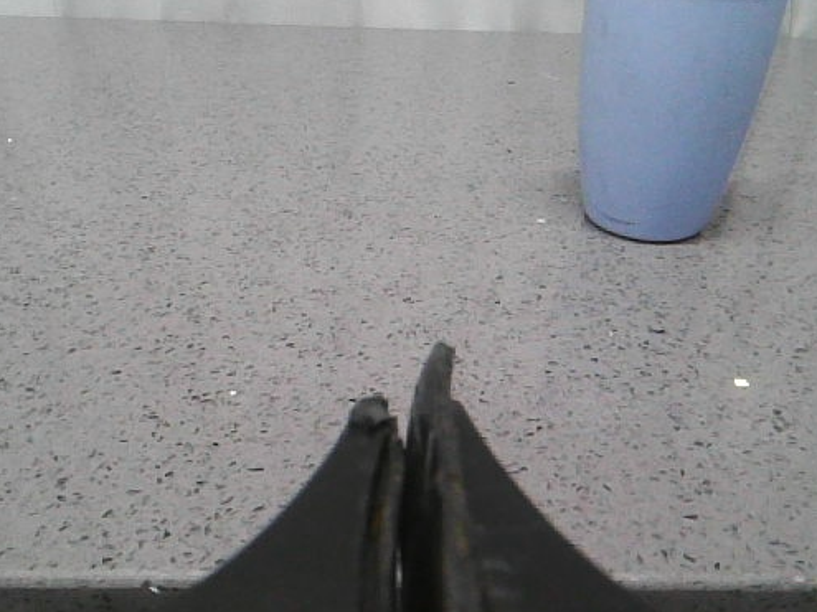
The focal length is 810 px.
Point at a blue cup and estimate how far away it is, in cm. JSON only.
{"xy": [677, 45], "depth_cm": 30.0}
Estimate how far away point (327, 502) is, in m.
0.086
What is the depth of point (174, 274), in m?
0.317
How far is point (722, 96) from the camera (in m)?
0.312
